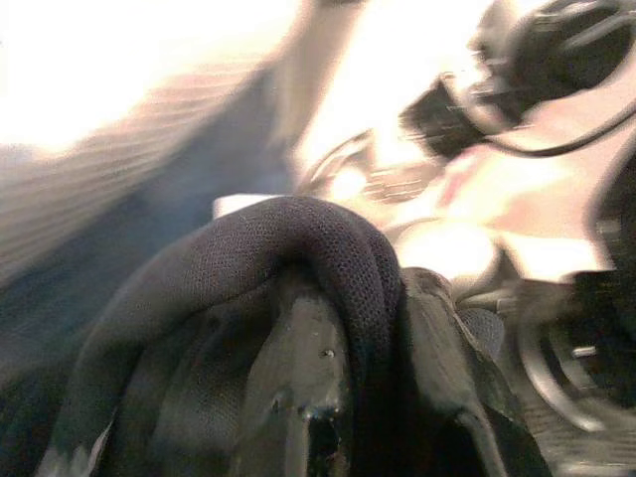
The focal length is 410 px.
Q: Estimate the depth separation of the point at (154, 383) relative to the dark knit garment seen at (298, 247). [cm] A rough figure will do. Format: JSON
A: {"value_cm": 2}
Q: Depth of the point at (153, 459) from the viewer in cm? A rough figure will do. Format: JSON
A: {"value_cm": 10}
Q: How far is the point at (153, 21) from where the picture was taken in cm? A rough figure will do. Format: JSON
A: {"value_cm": 17}
Q: Estimate how far from the lens the point at (584, 79) is. [cm] A rough figure will do. Format: JSON
A: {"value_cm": 22}
Q: Camera distance of the point at (385, 266) in cm? A rough figure will do. Format: JSON
A: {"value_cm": 8}
